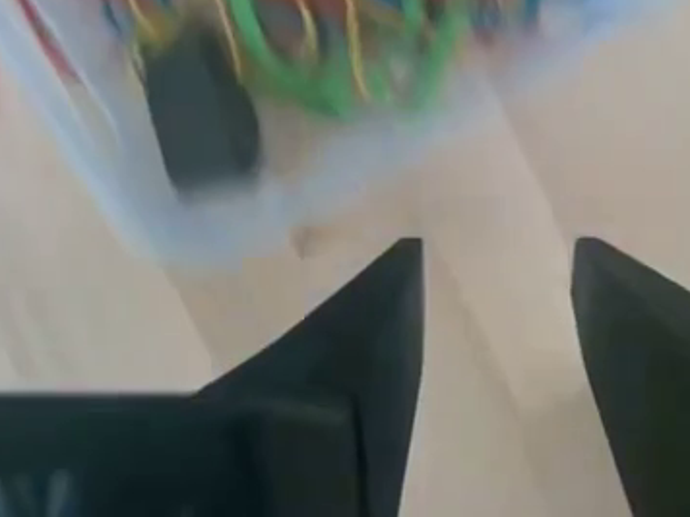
Say how far the tool tip is from the small black clip-like block at pixel (202, 111). Give it in centimeters.
11.8

